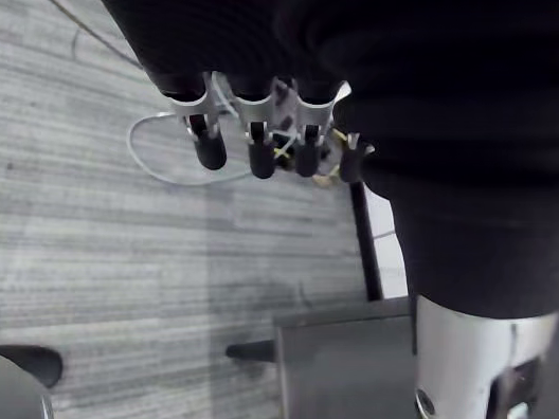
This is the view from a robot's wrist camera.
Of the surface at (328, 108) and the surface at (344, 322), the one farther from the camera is the surface at (344, 322).
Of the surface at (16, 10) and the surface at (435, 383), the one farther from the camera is the surface at (16, 10).
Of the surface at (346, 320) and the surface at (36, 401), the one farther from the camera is the surface at (346, 320).
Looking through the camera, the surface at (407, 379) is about 25.1cm away.
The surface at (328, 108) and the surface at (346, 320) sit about 23.4cm from each other.
